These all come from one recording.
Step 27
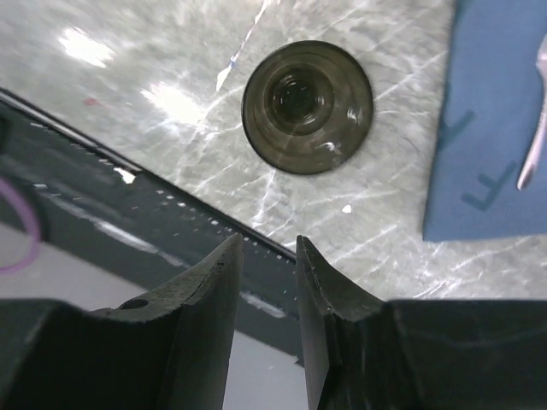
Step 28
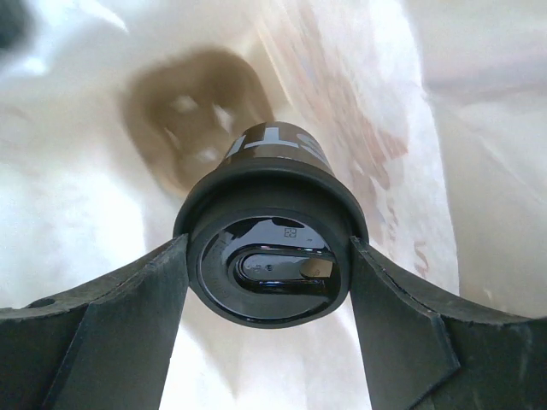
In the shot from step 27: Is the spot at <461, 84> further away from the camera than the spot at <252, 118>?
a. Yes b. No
a. Yes

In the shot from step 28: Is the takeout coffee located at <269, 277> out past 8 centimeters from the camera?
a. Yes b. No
a. Yes

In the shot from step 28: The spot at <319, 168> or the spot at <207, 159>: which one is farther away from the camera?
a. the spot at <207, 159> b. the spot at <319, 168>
a. the spot at <207, 159>

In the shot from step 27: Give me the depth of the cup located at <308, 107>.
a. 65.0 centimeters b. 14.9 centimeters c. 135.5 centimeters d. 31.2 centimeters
d. 31.2 centimeters

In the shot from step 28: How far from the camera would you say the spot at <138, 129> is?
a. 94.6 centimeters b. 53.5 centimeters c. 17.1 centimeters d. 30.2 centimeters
d. 30.2 centimeters

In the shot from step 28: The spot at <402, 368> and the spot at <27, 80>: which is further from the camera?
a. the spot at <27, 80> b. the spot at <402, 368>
a. the spot at <27, 80>

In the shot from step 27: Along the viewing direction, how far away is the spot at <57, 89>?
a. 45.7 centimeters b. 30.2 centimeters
b. 30.2 centimeters

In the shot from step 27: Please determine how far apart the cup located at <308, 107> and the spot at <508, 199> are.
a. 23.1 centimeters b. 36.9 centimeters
a. 23.1 centimeters

